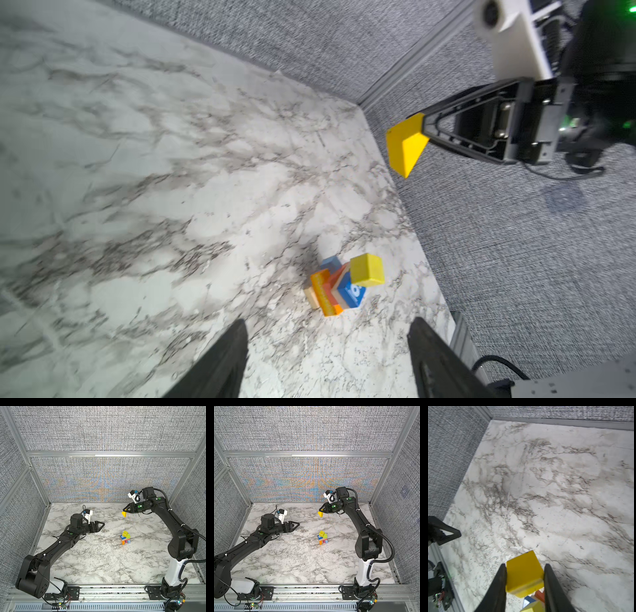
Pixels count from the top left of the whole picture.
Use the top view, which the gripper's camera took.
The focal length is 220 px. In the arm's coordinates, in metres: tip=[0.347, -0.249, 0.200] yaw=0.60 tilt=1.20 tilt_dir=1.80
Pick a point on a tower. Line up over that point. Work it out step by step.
Tower: pixel (344, 286)
Going straight down, the gripper lands at: (186, 350)
Offset right in the image ≈ 0.132 m
Offset up in the image ≈ 0.061 m
Image right, in the arm's axes = (cos(yaw), sin(yaw)) = (cos(0.60), sin(0.60)) = (0.825, 0.565)
Image up, in the arm's axes = (-sin(yaw), cos(yaw)) = (-0.565, 0.825)
Move = offset right * image right + offset up * image up = 0.132 * (0.825, 0.565) + 0.061 * (-0.565, 0.825) = (0.074, 0.125) m
New position = tip + move = (0.347, -0.249) + (0.074, 0.125) = (0.421, -0.124) m
Distance to move = sqrt(0.074^2 + 0.125^2) = 0.145 m
Already lined up (within 0.02 m)? 0.145 >= 0.02, so no
